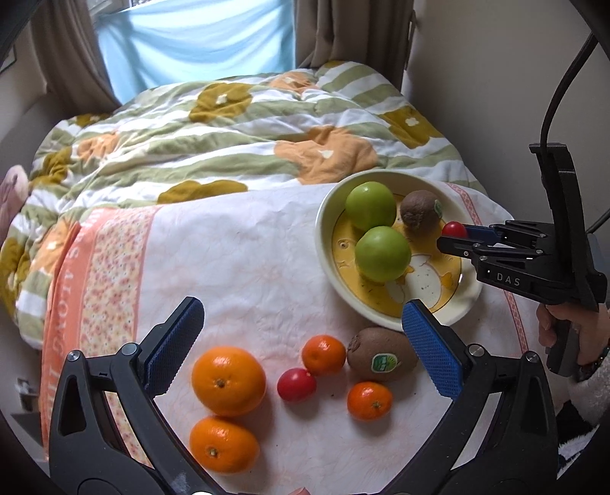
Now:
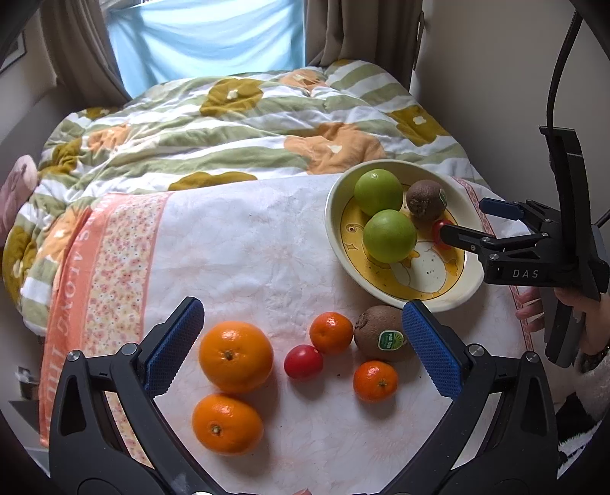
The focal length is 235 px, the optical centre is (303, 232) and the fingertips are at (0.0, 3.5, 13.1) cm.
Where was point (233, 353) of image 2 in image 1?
[225, 381]
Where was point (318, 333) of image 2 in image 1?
[311, 357]
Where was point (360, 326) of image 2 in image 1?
[353, 349]
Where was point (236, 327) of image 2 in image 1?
[227, 353]
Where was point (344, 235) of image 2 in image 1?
[336, 252]
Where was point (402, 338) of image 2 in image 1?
[396, 360]
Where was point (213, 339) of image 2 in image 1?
[205, 365]
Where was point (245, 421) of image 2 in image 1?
[240, 443]
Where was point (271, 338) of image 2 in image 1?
[263, 361]
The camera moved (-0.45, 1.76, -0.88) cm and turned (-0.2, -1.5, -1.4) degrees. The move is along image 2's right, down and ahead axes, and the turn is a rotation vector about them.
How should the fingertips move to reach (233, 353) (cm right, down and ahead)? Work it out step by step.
In image 1: (225, 381)
Lens distortion: too large to triangulate
Depth ≈ 14.8 cm
Right of the camera ≈ -5.0 cm
Down from the camera ≈ 8.7 cm
Offset = (right, down, depth) − fingertips = (-5.0, 8.7, 14.8) − (0.0, 3.5, 13.1) = (-5.0, 5.2, 1.7) cm
Would closing now pinch that exact spot? no
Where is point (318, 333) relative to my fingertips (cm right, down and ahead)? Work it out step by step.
In image 1: (311, 357)
Lens distortion: too large to triangulate
Depth ≈ 17.7 cm
Right of the camera ≈ 1.2 cm
Down from the camera ≈ 8.2 cm
Offset = (right, down, depth) − fingertips = (1.2, 8.2, 17.7) − (0.0, 3.5, 13.1) = (1.2, 4.7, 4.6) cm
Would closing now pinch that exact spot? no
